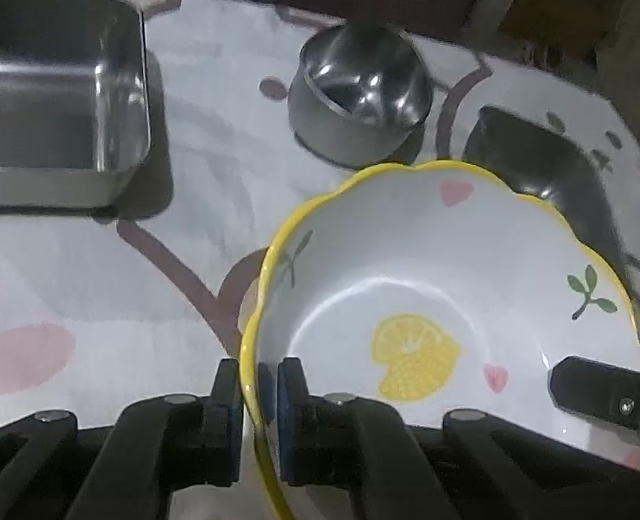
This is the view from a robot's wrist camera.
From this vantage point, how far off is the surface at x=157, y=51, in m? Roughly is fine. Use a full sentence.

As far as I can tell, the surface at x=157, y=51 is 0.34 meters from the camera.

Does the surface at x=472, y=263 appear closer to the camera than the surface at x=1, y=117 in this picture?

yes

From this vantage point, how far off is the surface at x=597, y=278, in m? Roughly is fine. Use a full sentence.

The photo places the surface at x=597, y=278 at a depth of 0.20 meters.

Of the surface at x=369, y=494 and the surface at x=499, y=26, which lies nearer to the camera? Use a full sentence.

Comparing the surface at x=369, y=494 and the surface at x=499, y=26, the smaller distance from the camera belongs to the surface at x=369, y=494.

I want to know how far the surface at x=639, y=65 is from the camera. Measure in m. Roughly is fine. Use a full sentence.

From the lens, the surface at x=639, y=65 is about 2.39 meters away.

